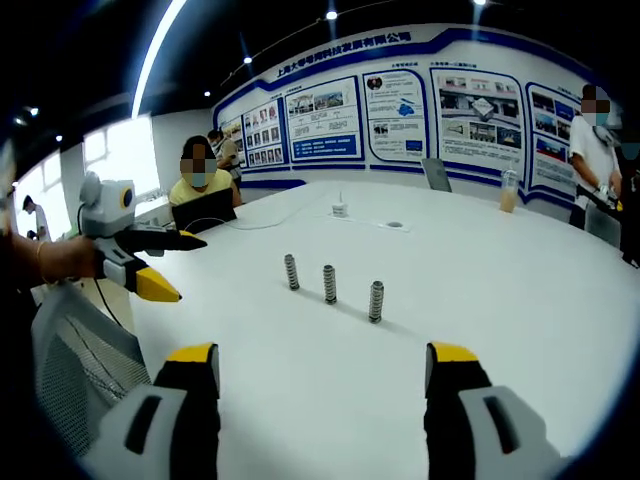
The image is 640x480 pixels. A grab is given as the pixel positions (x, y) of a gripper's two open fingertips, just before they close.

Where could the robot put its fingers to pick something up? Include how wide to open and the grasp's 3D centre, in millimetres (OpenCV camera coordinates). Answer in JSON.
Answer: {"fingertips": [[318, 287], [341, 284]], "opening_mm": 33, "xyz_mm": [9, 54, 285]}

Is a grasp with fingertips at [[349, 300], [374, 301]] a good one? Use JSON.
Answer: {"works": false, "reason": "finger_hits_object"}

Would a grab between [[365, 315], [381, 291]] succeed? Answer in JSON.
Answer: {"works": true}

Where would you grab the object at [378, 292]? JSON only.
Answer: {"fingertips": [[363, 303], [389, 304]]}

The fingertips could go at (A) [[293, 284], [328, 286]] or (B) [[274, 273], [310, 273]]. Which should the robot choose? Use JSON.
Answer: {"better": "B", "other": "misses"}

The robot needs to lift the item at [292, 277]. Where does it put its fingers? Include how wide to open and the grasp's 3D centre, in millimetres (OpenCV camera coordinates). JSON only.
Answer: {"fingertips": [[277, 272], [308, 274]], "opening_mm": 51, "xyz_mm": [-48, 41, 320]}

